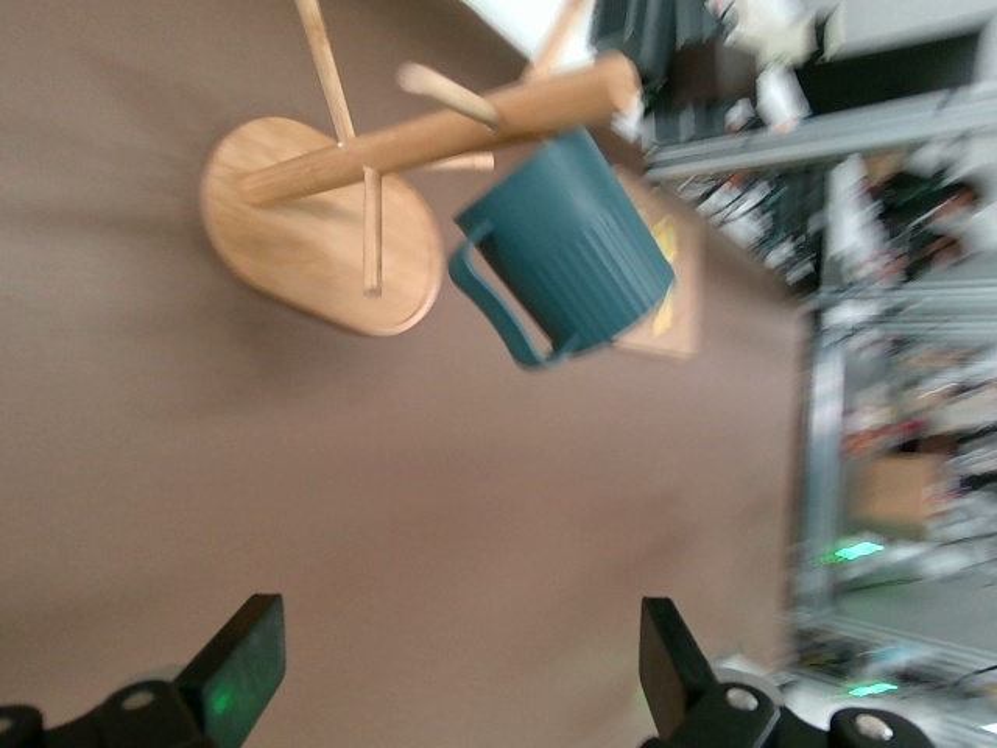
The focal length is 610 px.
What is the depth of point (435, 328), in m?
0.58
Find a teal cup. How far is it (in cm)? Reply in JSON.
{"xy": [558, 229], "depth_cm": 28.1}
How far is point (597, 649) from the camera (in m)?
0.87
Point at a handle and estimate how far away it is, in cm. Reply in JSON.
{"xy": [465, 276], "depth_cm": 29.0}
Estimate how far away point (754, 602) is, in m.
1.54
